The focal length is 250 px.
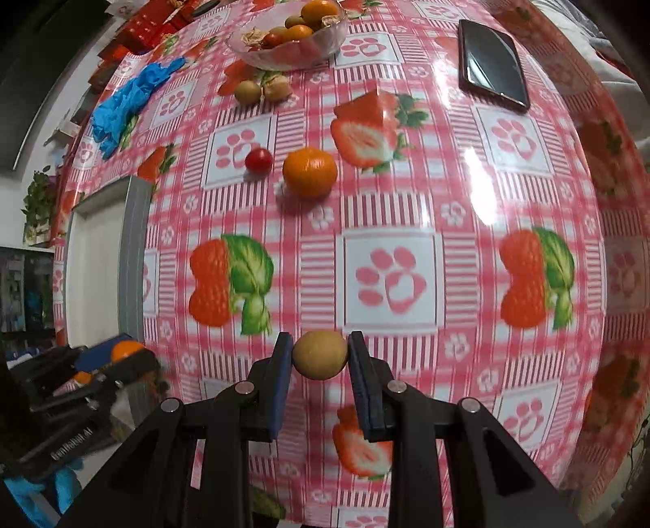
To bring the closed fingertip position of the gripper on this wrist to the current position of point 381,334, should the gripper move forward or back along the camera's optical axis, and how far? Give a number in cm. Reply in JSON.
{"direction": "forward", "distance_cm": 3.8}

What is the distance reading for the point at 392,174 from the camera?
0.170 meters

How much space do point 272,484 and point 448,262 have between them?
0.255 metres

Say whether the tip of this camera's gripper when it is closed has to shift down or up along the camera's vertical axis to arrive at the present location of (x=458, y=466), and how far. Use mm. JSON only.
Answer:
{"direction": "down", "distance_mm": 18}

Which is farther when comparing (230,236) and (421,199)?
(230,236)

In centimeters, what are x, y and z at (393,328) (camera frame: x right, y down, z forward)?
(5.1, 3.6, 16.5)

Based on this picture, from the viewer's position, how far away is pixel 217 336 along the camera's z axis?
199 mm

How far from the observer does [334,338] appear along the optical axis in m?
0.114

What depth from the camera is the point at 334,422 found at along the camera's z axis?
0.171m

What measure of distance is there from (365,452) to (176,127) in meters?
0.394

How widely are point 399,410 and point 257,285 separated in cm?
14.8

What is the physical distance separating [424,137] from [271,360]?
192 mm

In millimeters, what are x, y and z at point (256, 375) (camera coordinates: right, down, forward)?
(-24, 38, 89)

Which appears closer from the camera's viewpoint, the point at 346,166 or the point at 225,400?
the point at 225,400

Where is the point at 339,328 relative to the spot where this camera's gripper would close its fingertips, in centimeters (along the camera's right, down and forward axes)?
(1.3, 0.0, 4.6)

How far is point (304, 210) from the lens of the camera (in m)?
0.186

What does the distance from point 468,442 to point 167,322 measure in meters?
0.254

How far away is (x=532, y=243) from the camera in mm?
141

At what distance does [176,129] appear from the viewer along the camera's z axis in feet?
0.757

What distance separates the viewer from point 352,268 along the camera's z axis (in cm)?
17.5

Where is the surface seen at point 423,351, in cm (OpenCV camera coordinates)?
(7.3, 5.2, 15.9)

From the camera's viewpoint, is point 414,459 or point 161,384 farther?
point 161,384

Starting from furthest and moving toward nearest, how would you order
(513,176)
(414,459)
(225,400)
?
1. (513,176)
2. (225,400)
3. (414,459)

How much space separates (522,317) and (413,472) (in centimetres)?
16.7

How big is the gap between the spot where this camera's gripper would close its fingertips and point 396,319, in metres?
0.064

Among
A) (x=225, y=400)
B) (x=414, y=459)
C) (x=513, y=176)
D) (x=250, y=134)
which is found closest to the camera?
(x=414, y=459)

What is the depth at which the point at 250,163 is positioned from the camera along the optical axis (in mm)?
182
